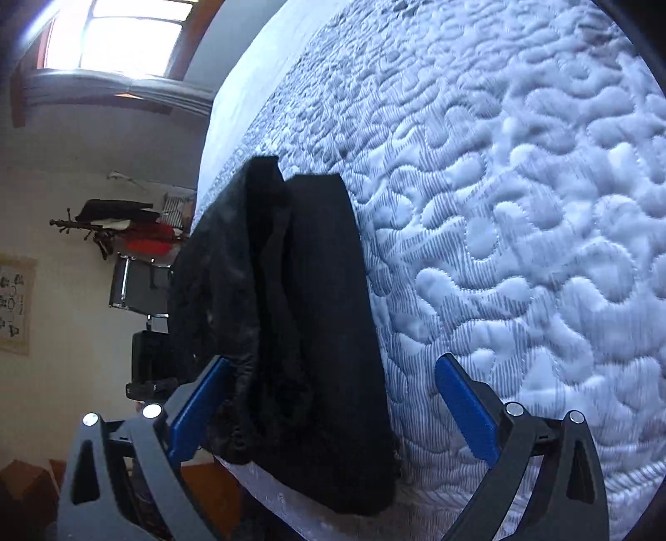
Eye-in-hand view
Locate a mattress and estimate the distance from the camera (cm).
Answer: (520, 207), 8.6 centimetres
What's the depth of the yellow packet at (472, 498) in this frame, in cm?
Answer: I don't see the yellow packet anywhere in the frame.
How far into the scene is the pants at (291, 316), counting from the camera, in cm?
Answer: 13.5 centimetres
